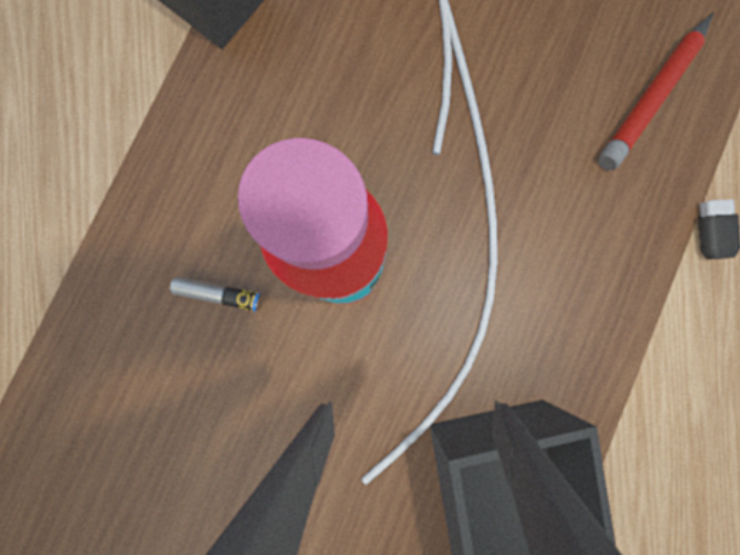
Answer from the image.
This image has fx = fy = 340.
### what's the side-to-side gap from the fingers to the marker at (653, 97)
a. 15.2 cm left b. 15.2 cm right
b

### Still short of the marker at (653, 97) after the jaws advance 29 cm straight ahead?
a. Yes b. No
b

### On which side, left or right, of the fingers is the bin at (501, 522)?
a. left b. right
b

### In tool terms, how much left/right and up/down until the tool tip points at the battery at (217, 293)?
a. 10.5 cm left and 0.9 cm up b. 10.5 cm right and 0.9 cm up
a

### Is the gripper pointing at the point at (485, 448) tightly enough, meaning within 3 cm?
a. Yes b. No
b

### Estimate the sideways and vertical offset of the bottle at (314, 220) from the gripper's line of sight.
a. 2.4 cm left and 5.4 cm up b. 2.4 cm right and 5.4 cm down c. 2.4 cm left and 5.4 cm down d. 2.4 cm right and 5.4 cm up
a

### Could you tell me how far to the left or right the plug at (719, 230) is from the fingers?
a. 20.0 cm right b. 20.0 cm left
a

